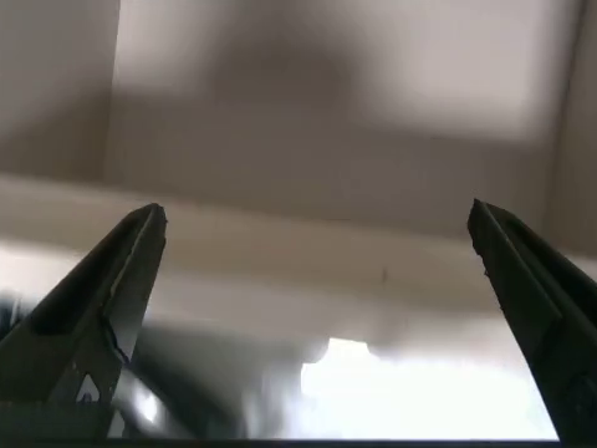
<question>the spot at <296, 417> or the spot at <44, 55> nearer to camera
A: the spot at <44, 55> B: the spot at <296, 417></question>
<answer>A</answer>
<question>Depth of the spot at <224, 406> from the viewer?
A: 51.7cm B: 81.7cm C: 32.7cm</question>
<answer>C</answer>
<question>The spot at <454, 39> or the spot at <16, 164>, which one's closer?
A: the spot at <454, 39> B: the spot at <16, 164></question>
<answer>B</answer>
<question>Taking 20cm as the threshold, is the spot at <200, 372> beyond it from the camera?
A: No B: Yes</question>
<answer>B</answer>
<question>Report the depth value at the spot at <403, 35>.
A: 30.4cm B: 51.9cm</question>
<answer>A</answer>
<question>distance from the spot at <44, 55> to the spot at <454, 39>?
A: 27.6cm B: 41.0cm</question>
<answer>A</answer>
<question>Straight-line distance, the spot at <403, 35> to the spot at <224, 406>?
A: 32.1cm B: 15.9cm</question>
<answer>A</answer>
